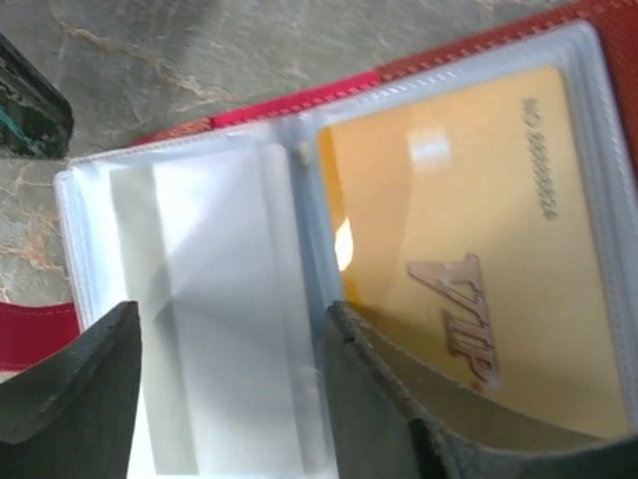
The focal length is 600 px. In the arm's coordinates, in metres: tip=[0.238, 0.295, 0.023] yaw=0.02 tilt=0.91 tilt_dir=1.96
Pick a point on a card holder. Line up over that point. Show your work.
Card holder: at (202, 229)
Where the gripper would land: (237, 310)
Gap right in the picture ≈ -0.010 m
Gap up in the picture ≈ 0.020 m
Picture right, in the arm's axes = (cos(yaw), sin(yaw)) = (cos(0.02), sin(0.02)) = (1.000, 0.020)
Picture up, in the arm's axes = (-sin(yaw), cos(yaw)) = (-0.020, 1.000)
Move = gap right · picture right + gap up · picture up = -0.010 · (1.000, 0.020) + 0.020 · (-0.020, 1.000) = (-0.010, 0.020) m
New position = tip + move = (0.238, 0.295) + (-0.010, 0.020) = (0.228, 0.315) m
Distance to move = √((-0.010)² + 0.020²) = 0.022 m
Lined up to begin with (within 0.02 m)? 0.022 ≥ 0.02, so no
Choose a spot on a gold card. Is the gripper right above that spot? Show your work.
Gold card: at (450, 168)
Where the gripper would land: (237, 310)
Gap right in the picture ≈ 0.051 m
Gap up in the picture ≈ 0.034 m
Picture right, in the arm's axes = (cos(yaw), sin(yaw)) = (cos(0.02), sin(0.02)) = (1.000, 0.020)
Picture up, in the arm's axes = (-sin(yaw), cos(yaw)) = (-0.020, 1.000)
Move = gap right · picture right + gap up · picture up = 0.051 · (1.000, 0.020) + 0.034 · (-0.020, 1.000) = (0.050, 0.035) m
New position = tip + move = (0.238, 0.295) + (0.050, 0.035) = (0.288, 0.330) m
Distance to move = √(0.050² + 0.035²) = 0.061 m
Lined up (within 0.02 m)? 0.061 ≥ 0.02, so no
